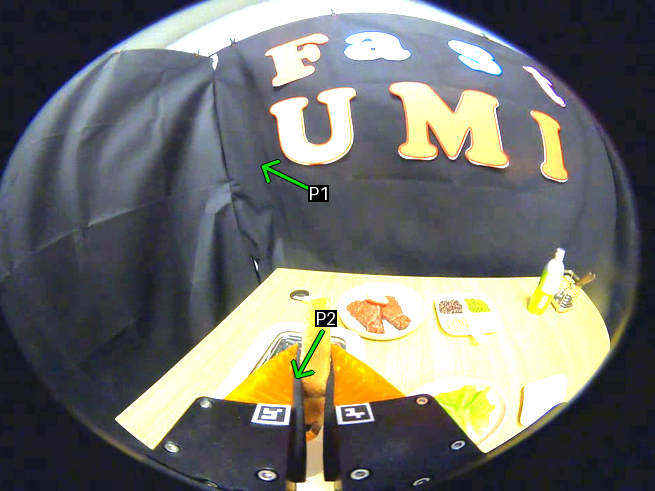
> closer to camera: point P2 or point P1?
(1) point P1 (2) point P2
2
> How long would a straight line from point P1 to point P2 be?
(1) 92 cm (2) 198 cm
1
